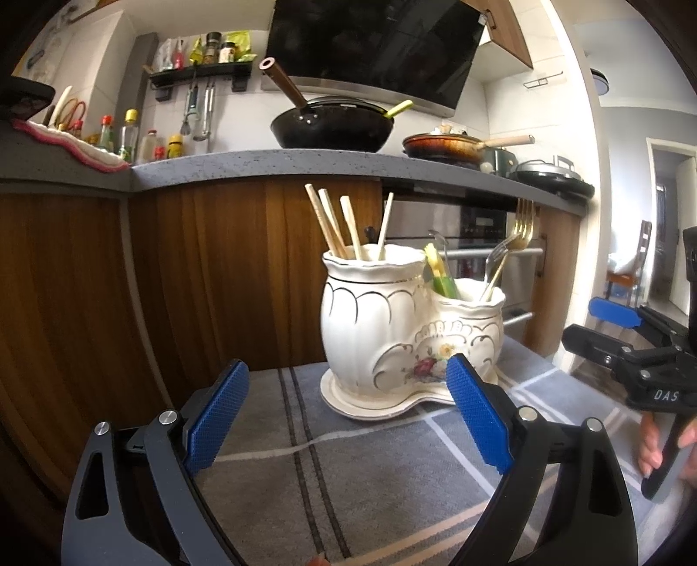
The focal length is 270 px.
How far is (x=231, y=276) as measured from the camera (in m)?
0.429

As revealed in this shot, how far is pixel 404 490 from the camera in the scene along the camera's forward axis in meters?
0.155

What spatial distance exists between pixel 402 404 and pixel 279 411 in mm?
120

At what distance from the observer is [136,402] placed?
29.7 cm

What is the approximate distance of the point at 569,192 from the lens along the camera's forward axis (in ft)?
2.212

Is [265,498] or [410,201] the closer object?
[265,498]

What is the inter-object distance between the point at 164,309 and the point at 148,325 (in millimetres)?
51

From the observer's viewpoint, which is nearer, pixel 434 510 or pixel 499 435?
pixel 499 435

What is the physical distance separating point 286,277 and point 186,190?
23.4 cm

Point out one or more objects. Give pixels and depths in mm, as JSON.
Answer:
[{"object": "grey checked cloth", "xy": [349, 470], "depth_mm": 176}, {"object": "white ceramic two-pot utensil holder", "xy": [392, 331], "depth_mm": 192}]

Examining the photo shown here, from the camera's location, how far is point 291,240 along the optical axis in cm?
45.1

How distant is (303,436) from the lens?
0.212m

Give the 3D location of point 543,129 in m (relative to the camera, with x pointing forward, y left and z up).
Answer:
(0.889, -0.960, 0.779)

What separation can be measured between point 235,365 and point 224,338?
40.2cm

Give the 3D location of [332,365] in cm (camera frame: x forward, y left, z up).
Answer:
(22.4, 1.4, -6.7)

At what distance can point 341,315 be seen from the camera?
0.657ft

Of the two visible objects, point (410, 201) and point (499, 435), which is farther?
point (410, 201)

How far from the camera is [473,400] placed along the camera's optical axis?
0.267ft
